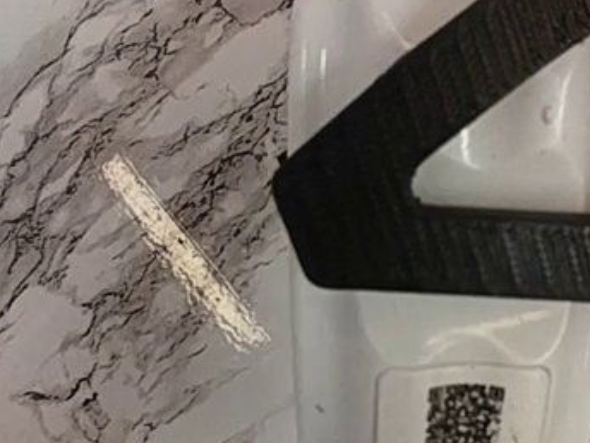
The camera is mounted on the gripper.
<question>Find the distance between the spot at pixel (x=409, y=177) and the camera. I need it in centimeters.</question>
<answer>around 6.1 cm</answer>
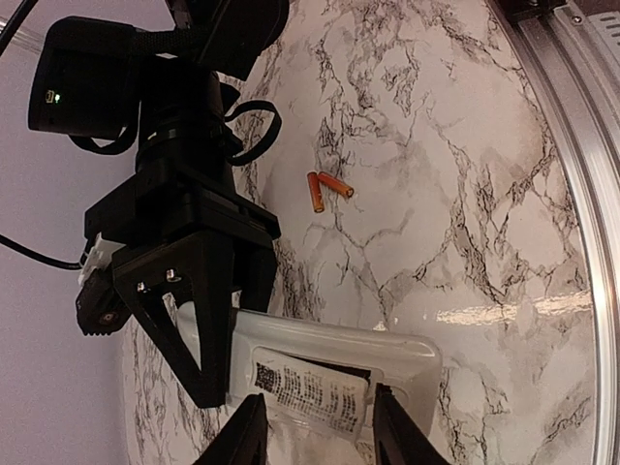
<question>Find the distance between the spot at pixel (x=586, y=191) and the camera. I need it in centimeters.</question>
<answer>around 17.9 cm</answer>
